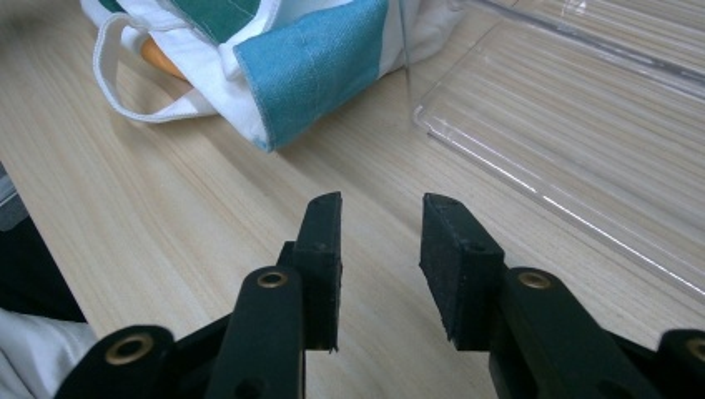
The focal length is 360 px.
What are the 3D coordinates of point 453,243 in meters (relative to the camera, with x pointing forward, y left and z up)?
(0.077, -0.022, -0.009)

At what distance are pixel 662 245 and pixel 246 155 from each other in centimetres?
18.0

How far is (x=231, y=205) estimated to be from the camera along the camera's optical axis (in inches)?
6.90

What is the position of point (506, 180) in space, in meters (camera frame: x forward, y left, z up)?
(0.152, -0.065, 0.008)

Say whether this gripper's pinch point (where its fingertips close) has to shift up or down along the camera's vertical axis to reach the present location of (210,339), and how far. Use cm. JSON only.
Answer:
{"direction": "down", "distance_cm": 1.9}

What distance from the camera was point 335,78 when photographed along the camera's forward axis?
144mm

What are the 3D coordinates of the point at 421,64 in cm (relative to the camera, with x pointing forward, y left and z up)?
(18.8, -3.6, 7.0)

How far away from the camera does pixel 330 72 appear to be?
140 mm

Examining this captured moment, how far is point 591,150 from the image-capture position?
150 millimetres

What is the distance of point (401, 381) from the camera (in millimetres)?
129

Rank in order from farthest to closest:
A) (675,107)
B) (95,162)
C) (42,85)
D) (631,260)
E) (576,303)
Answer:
(42,85) > (95,162) > (675,107) > (631,260) > (576,303)

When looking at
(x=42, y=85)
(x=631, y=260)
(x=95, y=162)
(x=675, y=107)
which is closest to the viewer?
(x=631, y=260)

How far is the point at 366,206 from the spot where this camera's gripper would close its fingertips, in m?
0.048

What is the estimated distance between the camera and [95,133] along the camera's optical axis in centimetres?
21.8

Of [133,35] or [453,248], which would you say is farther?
[133,35]

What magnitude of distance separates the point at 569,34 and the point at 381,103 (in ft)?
0.324

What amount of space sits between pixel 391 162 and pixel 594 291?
0.094 m

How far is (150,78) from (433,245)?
0.719 feet

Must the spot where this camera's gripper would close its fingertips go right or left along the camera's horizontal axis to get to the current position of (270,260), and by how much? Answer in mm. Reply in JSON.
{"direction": "left", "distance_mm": 45}

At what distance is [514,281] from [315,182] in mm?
116

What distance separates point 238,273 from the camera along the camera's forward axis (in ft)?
0.523

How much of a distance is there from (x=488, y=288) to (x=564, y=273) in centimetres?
7.8

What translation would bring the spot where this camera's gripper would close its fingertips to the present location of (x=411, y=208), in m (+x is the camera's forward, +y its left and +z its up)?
(0.044, -0.017, 0.002)

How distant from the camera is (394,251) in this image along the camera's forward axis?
0.490 feet

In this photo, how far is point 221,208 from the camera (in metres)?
0.176

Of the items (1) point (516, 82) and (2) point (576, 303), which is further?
(1) point (516, 82)

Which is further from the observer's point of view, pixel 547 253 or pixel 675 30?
pixel 675 30
